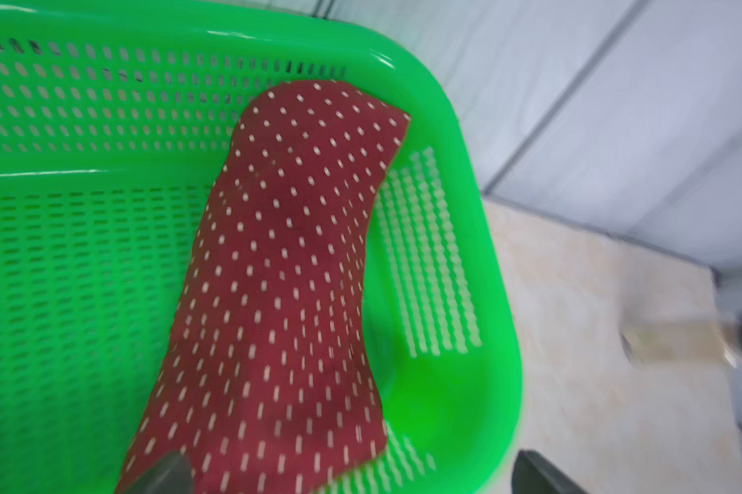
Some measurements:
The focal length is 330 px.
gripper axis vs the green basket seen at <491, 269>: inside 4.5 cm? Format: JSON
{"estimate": false}
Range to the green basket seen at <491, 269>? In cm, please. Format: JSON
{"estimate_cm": 20.5}
